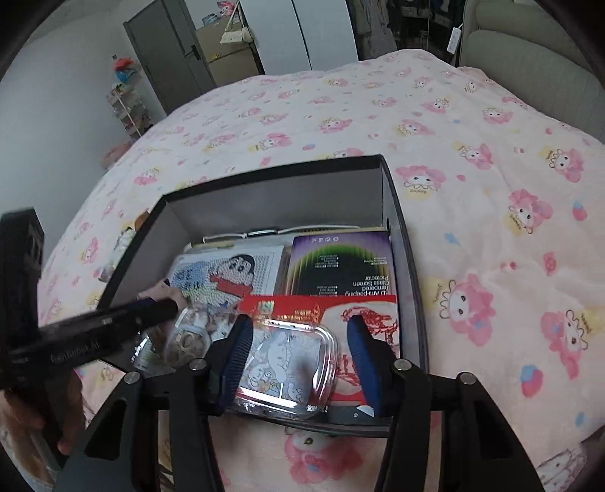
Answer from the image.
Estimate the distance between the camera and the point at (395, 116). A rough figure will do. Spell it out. forty-six centimetres
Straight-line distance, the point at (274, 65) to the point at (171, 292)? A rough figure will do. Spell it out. one hundred ninety-nine centimetres
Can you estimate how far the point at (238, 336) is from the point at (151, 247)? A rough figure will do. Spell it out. twenty-four centimetres
